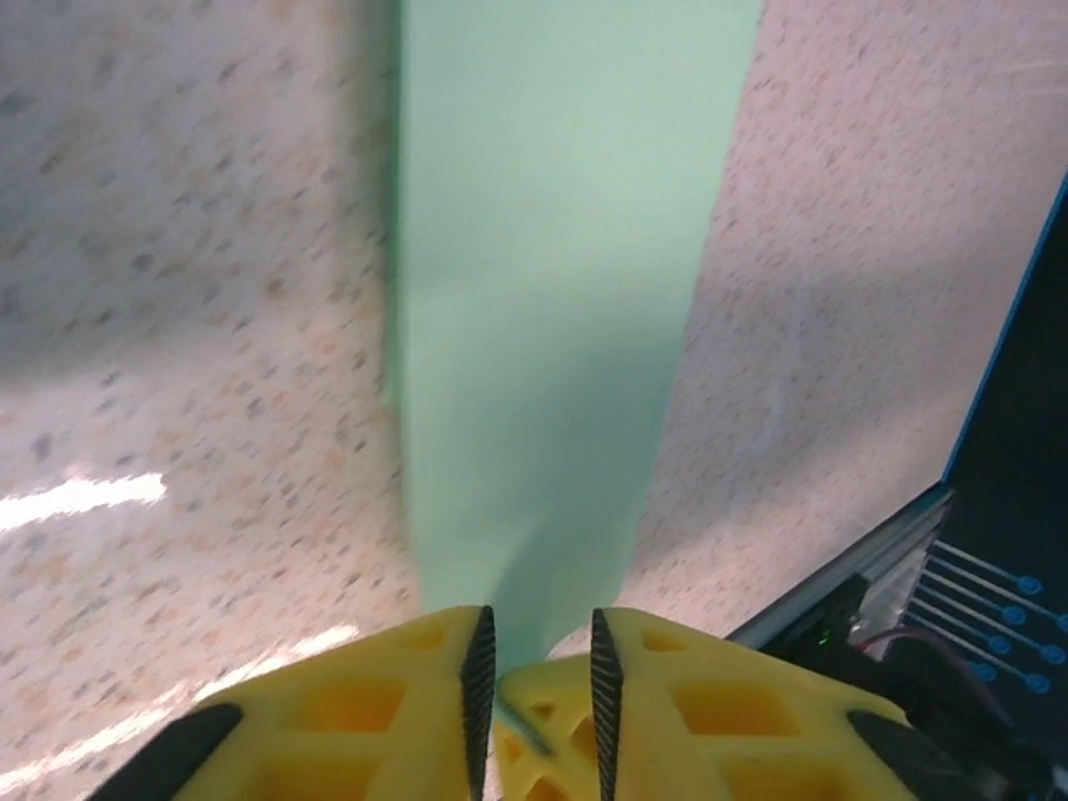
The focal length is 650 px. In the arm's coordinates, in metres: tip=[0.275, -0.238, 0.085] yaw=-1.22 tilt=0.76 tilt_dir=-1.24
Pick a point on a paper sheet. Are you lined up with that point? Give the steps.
Paper sheet: at (551, 251)
Going straight down, the gripper lands at: (309, 440)
Error right in the picture ≈ 0.071 m
Error up in the picture ≈ 0.028 m
Picture right, in the arm's axes = (cos(yaw), sin(yaw)) = (cos(-1.22), sin(-1.22)) = (0.344, -0.939)
Picture up, in the arm's axes = (-sin(yaw), cos(yaw)) = (0.939, 0.344)
Move = error right × picture right + error up × picture up = 0.071 × (0.344, -0.939) + 0.028 × (0.939, 0.344) = (0.051, -0.057) m
New position = tip + move = (0.275, -0.238) + (0.051, -0.057) = (0.326, -0.295) m
Length of the move = √(0.051² + (-0.057)²) = 0.076 m
Lined up (within 0.02 m)? 0.076 ≥ 0.02, so no
